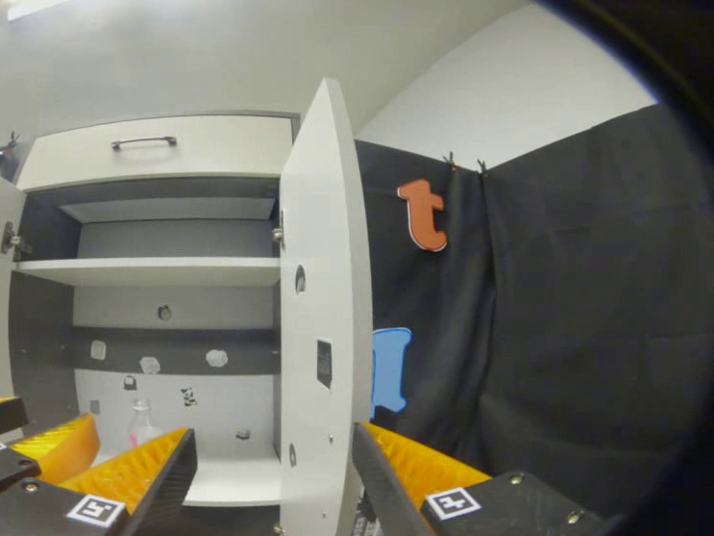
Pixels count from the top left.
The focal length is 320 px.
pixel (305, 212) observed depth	32 centimetres
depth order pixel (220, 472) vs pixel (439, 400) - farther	pixel (439, 400)
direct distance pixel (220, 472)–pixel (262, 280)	47 centimetres
